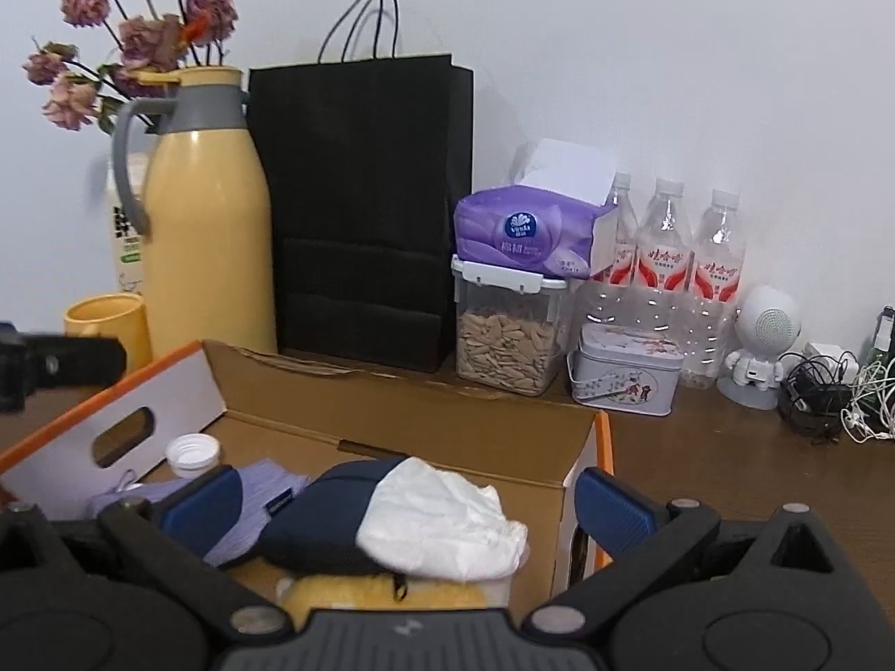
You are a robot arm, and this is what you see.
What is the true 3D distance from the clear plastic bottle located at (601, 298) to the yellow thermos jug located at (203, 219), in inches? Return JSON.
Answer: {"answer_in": 16.1}
